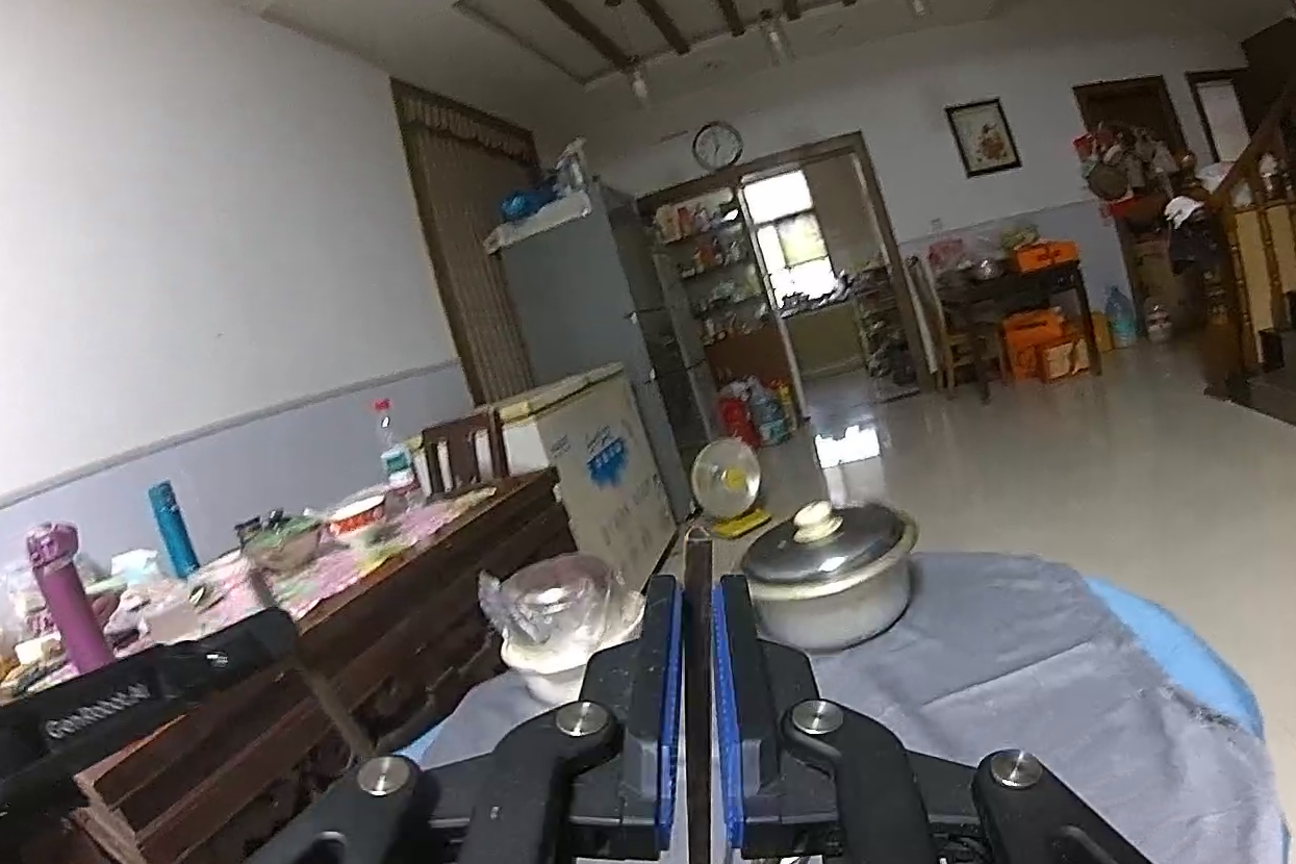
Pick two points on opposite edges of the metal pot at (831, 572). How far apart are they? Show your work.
Real span: about 16.5 cm
Edge pixels: (826, 650), (831, 505)
Span in the image = sqrt((831 - 826)^2 + (650 - 505)^2) = 145 px
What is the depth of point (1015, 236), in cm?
410.1
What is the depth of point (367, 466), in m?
2.054
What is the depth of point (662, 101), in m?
4.522
